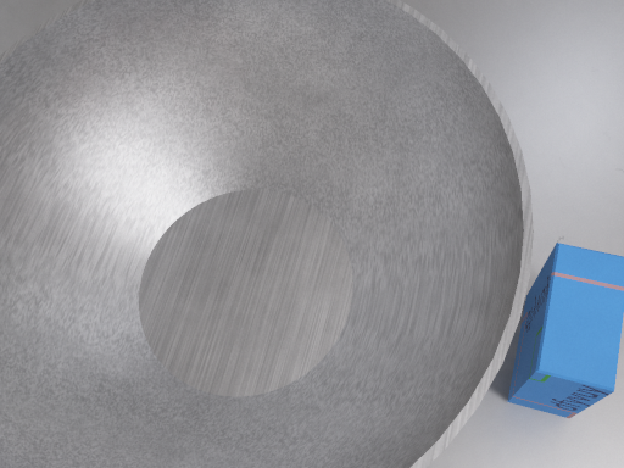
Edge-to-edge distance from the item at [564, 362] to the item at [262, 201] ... 14 mm
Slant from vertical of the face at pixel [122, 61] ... 27 deg
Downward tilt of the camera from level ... 65 deg
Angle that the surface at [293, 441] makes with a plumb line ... 48 deg
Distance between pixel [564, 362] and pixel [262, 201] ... 154 mm
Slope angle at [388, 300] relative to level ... 40 deg
